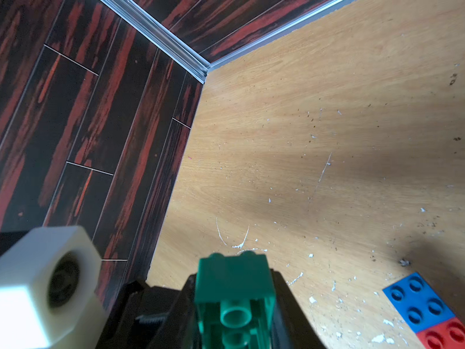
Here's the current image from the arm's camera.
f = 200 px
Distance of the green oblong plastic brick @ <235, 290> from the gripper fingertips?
21 millimeters.
